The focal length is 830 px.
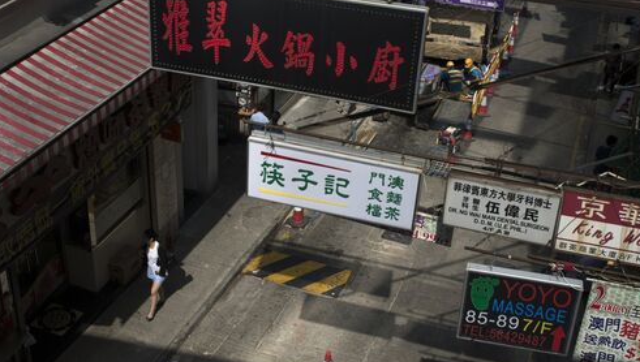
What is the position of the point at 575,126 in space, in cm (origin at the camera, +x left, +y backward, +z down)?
(-868, -2811, -184)

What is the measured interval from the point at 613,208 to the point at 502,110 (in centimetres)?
1754

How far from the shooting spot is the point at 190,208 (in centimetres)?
2220

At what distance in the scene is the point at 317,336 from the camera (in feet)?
59.2

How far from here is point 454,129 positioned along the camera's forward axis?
26.4 metres

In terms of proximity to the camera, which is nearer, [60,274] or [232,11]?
[232,11]

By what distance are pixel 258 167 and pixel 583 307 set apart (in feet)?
18.3

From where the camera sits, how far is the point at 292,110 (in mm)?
27497

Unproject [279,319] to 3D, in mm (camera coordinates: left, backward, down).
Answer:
(905, -18475, 3106)

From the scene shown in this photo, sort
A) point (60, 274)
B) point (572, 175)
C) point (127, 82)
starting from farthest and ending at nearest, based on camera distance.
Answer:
point (60, 274)
point (127, 82)
point (572, 175)

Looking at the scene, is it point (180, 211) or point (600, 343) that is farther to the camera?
point (180, 211)

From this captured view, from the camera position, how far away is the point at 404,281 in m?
20.0

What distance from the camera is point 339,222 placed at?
878 inches

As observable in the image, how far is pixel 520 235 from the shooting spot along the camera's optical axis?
1253 cm

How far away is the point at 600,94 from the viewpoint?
99.4 ft

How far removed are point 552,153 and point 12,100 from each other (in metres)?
17.7

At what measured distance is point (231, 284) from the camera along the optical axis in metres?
19.6

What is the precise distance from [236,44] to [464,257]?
10.2 m

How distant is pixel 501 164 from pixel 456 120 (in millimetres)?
15963

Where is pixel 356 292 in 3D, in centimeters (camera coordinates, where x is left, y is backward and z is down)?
(-86, -1952, 263)

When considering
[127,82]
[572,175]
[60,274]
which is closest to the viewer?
[572,175]

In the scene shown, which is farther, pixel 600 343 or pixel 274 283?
pixel 274 283

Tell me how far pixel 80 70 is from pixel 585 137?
18085 millimetres
